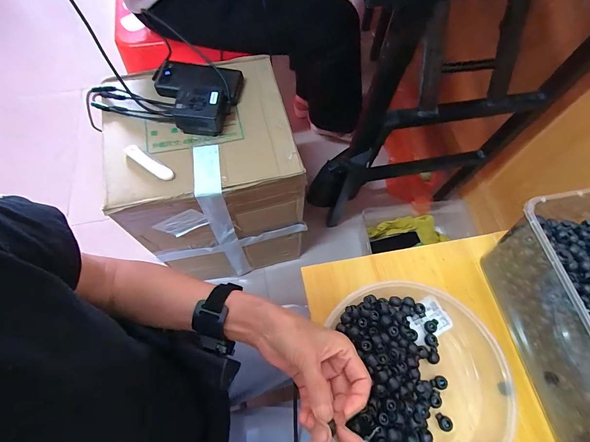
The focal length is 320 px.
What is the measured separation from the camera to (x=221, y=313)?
1.081 ft

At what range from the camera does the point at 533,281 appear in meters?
0.374

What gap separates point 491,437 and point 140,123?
68.4 centimetres

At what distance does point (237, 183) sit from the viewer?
537mm

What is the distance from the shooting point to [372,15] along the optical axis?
1251mm

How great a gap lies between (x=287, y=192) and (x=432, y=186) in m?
0.627

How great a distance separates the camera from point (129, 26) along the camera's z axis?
67.5 centimetres

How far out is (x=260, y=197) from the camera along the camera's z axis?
592 millimetres

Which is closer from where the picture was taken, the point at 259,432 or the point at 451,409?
the point at 451,409

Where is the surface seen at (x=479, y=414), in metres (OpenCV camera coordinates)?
(0.226, 0.236, 0.392)

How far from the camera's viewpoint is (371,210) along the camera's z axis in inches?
37.94

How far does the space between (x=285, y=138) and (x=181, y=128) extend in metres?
0.180

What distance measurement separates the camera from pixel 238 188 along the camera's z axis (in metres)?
0.541

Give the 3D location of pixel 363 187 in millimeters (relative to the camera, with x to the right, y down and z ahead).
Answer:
(225, -110, 1054)

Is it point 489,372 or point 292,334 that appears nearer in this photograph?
point 292,334

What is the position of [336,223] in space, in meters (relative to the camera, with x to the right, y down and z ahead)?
(0.131, 0.009, 1.019)

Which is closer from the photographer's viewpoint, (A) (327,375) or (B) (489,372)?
(A) (327,375)

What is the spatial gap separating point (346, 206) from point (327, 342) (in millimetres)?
748

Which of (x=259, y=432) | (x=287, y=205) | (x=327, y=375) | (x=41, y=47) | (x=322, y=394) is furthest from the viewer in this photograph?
(x=41, y=47)

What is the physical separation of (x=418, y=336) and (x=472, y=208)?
0.727m

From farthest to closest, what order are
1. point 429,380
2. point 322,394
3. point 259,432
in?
1. point 259,432
2. point 429,380
3. point 322,394

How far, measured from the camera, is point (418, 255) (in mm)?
473

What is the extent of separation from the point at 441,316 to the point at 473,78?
1.378 feet
